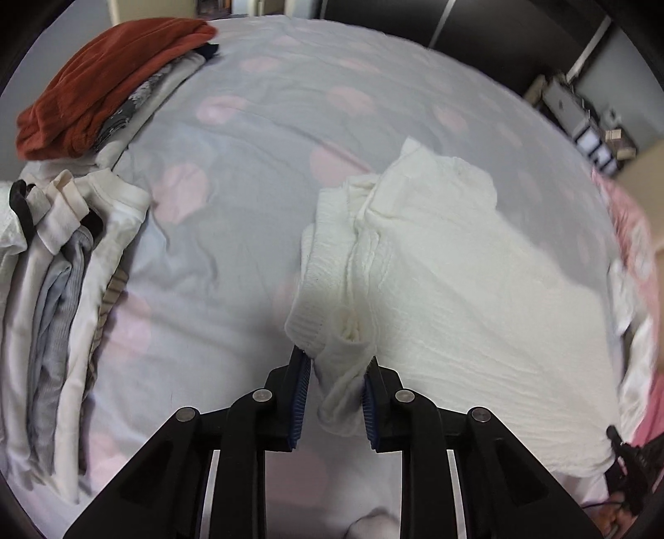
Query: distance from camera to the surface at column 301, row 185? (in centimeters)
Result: 22.7cm
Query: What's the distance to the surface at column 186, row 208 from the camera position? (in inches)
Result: 8.0in
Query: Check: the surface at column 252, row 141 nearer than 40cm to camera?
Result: Yes
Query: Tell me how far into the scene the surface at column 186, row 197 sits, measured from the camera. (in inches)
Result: 8.1in
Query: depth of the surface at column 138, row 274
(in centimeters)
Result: 17.6cm
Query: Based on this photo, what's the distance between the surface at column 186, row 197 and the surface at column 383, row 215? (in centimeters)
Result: 18.2cm
